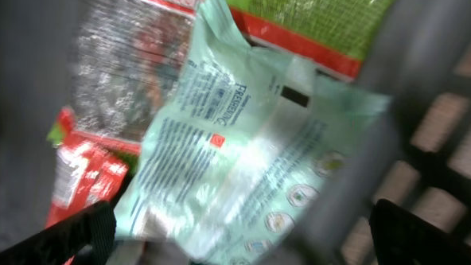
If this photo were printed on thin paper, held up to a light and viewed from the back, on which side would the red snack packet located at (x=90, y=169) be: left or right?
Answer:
Right
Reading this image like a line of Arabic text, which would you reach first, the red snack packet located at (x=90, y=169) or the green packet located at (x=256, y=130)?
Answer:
The green packet
